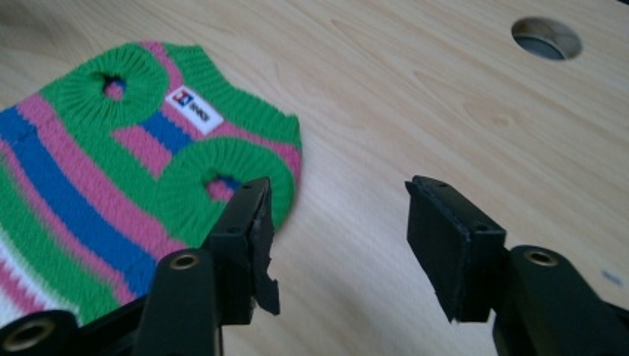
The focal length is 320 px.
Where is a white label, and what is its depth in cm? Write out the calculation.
Location: (184, 100)
Endpoints: (187, 117), (203, 99)
Size in pixels = sqrt((203 - 187)^2 + (117 - 99)^2) = 24 px
Real size: about 1.5 cm
Distance from the camera = focal length * real size / size in pixels = 320 * 1.5 / 24 = 20.0 cm
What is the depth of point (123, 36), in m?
0.23
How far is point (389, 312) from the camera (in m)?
0.14
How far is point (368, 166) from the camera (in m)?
0.18
